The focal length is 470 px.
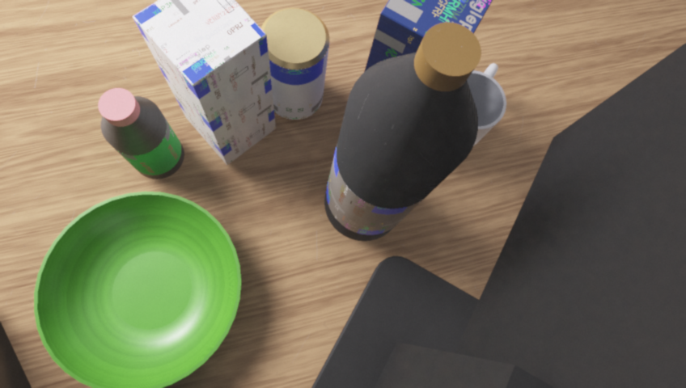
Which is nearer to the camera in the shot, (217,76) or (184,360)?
(217,76)

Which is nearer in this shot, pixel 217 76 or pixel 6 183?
pixel 217 76

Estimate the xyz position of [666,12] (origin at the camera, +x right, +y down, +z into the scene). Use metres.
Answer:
(0.445, -0.249, 0.644)

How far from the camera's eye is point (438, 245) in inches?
20.68

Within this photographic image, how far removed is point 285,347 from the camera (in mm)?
481

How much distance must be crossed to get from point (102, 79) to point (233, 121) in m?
0.204

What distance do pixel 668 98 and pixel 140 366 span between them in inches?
18.73

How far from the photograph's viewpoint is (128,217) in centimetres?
47.8

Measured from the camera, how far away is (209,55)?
35.5cm

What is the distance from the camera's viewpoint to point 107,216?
1.538ft

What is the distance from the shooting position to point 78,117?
1.716 ft

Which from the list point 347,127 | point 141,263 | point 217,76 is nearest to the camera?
point 347,127

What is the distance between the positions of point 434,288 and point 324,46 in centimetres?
27.3

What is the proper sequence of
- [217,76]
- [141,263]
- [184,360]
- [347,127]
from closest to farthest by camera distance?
[347,127]
[217,76]
[184,360]
[141,263]

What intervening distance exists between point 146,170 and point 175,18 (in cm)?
18.4

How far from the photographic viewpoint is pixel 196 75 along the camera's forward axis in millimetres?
349

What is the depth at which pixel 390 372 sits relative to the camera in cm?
44.2

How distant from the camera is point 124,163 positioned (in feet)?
1.688

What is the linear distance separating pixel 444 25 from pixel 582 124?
22.4 centimetres

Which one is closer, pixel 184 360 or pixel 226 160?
pixel 184 360

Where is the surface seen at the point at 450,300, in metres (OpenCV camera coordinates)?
(0.114, 0.114, 0.500)

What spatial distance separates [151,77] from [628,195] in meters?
0.494

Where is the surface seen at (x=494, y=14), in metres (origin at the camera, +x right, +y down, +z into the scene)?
(0.199, -0.235, 0.615)
